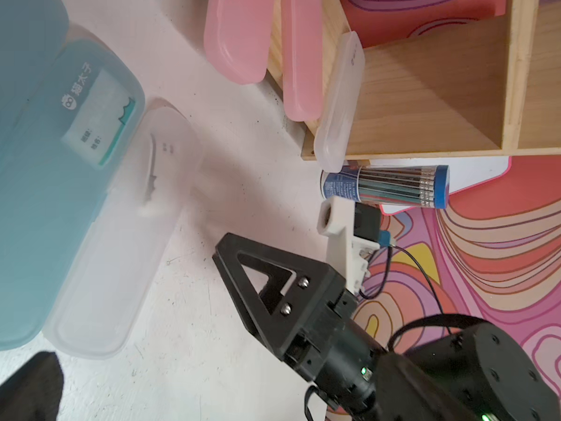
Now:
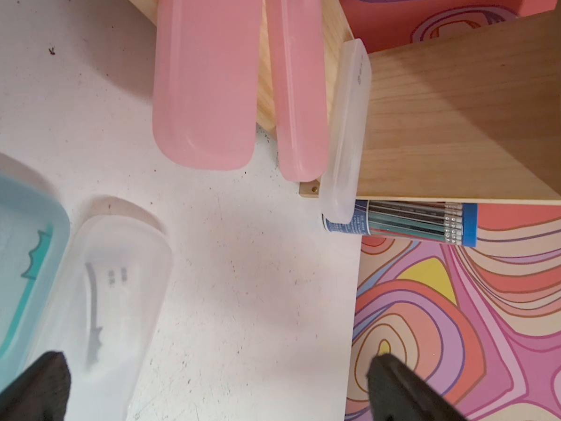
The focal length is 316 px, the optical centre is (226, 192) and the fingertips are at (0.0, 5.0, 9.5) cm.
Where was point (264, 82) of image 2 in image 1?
[275, 39]
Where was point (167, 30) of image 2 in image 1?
out of view
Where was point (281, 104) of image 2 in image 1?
[287, 56]
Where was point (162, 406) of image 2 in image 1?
[185, 266]
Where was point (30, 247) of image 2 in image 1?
[124, 104]
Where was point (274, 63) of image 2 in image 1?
[284, 27]
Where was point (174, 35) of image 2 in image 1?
out of view
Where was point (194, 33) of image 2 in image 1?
out of view
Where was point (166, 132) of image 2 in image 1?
[211, 42]
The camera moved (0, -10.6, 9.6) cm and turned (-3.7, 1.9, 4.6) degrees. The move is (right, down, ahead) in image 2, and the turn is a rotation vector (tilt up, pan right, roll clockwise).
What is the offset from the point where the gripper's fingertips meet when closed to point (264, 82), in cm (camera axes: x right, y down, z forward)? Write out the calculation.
Same point in image 1: (275, 39)
Lens distortion: small, but non-square pixels can throw off triangulation
Depth ~ 25.4 cm
Right of the camera ~ 3.0 cm
Down from the camera ~ -8.3 cm
From the fingertips = (right, down, depth) - fingertips = (3.0, -8.3, 25.4) - (0.0, 5.0, 9.5) = (3.0, -13.3, 15.9) cm
Is that point where the fingertips would close? no
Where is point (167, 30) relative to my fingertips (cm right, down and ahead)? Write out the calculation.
Same point in image 1: out of view, so can't triangulate
Depth ~ 16.0 cm
Right of the camera ~ -3.0 cm
Down from the camera ~ -7.7 cm
From the fingertips = (right, down, depth) - fingertips = (-3.0, -7.7, 16.0) - (0.0, 5.0, 9.5) = (-3.0, -12.7, 6.5) cm
Is that point where the fingertips would close? no
